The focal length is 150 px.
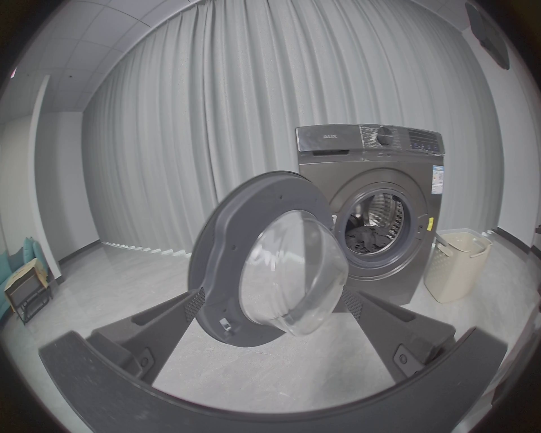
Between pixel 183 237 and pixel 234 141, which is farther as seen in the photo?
pixel 183 237

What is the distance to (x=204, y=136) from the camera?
96.7 centimetres

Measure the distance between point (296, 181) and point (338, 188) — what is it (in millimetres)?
236

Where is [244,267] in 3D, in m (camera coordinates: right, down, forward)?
(-0.043, 0.089, 0.246)

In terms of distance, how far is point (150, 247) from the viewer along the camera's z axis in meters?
1.533

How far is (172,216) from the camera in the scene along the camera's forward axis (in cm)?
127.8

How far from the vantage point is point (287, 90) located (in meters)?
0.796

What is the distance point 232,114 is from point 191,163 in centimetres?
49.5

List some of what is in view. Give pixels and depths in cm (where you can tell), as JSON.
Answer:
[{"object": "small table", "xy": [25, 285]}, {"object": "drum", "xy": [368, 237], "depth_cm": 60.6}]

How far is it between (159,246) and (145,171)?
87.9cm

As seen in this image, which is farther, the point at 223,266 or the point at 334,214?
the point at 334,214

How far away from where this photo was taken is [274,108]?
0.872 metres

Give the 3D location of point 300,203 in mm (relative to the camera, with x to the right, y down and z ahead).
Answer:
(68, -28, 323)

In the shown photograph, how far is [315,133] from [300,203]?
0.891ft

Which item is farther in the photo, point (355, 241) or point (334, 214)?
point (355, 241)

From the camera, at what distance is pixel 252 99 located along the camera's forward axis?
0.852m

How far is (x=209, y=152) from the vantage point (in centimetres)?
101.9

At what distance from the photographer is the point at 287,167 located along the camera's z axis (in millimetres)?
984
